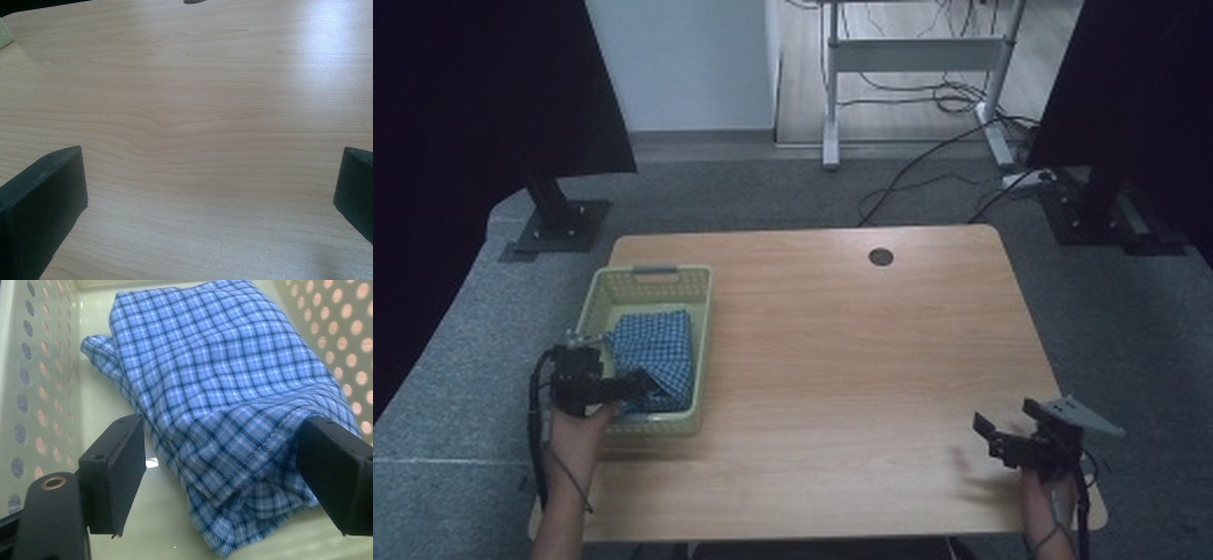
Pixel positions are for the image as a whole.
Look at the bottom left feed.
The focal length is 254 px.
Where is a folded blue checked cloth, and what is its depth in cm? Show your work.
Position in the image: (225, 385)
Opposite edges: (153, 441), (304, 342)
Span in pixels = sqrt((304 - 153)^2 + (441 - 342)^2) = 181 px
Real span ≈ 11.9 cm
Distance from the camera = focal length * real span / span in pixels = 254 * 11.9 / 181 = 16.7 cm
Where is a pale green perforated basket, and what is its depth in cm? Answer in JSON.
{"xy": [27, 397], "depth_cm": 12.3}
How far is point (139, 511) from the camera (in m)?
0.17
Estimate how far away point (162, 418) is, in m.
0.15
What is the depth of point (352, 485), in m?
0.07
